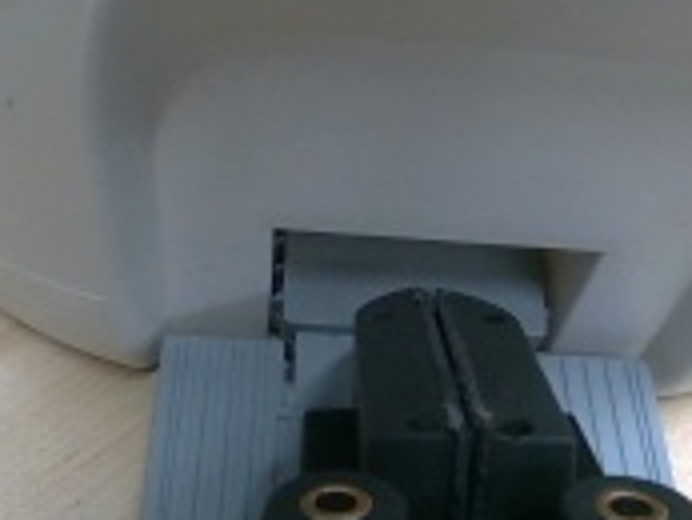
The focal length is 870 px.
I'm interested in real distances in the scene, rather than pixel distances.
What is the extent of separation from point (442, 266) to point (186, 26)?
0.050 metres

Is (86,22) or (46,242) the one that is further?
(46,242)

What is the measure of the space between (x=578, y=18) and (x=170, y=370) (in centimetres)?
6.1

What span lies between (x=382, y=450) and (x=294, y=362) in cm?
2.9

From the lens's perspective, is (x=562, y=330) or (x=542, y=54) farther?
(x=562, y=330)

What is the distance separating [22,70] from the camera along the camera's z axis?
0.078 m

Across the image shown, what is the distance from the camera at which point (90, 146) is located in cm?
8.4

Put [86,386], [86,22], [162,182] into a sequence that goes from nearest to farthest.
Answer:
[86,22] < [162,182] < [86,386]

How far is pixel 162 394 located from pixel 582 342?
0.052 meters

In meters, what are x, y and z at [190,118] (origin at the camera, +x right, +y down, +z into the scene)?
(-0.016, -0.014, 0.088)

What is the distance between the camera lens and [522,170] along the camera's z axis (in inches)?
3.77

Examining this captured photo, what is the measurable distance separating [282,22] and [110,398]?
69mm

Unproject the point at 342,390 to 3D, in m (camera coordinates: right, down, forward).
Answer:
(0.000, 0.015, 0.099)

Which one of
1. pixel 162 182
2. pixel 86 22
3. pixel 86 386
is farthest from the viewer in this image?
pixel 86 386

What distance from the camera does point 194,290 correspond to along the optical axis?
4.40 inches

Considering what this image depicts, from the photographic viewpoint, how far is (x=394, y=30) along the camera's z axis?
0.254ft

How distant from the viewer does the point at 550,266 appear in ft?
0.351

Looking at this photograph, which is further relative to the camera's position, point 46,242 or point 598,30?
point 46,242

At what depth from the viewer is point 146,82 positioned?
0.266 ft

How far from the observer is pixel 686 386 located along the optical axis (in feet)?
0.416

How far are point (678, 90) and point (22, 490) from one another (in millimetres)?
94

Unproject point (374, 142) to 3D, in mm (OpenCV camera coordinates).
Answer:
(3, -12, 92)

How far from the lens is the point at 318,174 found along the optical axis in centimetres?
9.6
